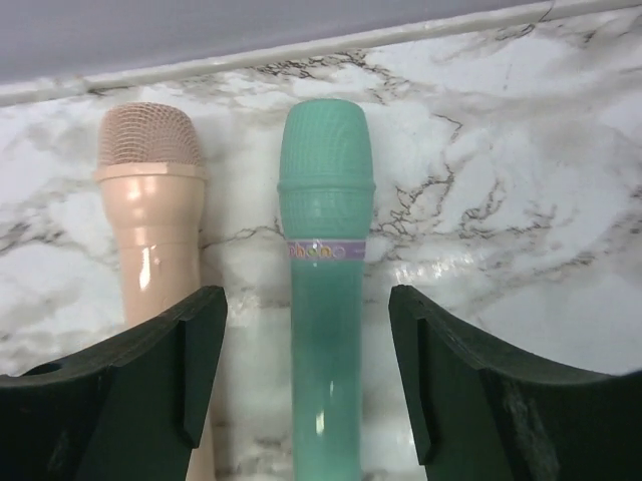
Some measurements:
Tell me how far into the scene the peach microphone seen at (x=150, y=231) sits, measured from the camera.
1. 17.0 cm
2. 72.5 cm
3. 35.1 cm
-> 1. 17.0 cm
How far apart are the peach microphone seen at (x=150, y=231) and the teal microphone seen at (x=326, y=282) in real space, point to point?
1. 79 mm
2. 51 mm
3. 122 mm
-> 1. 79 mm
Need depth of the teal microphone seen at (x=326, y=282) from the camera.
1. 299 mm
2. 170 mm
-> 2. 170 mm
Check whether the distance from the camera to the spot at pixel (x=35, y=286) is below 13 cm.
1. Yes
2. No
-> 2. No
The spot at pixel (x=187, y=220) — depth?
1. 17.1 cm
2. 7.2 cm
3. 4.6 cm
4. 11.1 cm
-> 1. 17.1 cm
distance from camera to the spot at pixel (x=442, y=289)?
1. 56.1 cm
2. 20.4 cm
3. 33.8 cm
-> 2. 20.4 cm
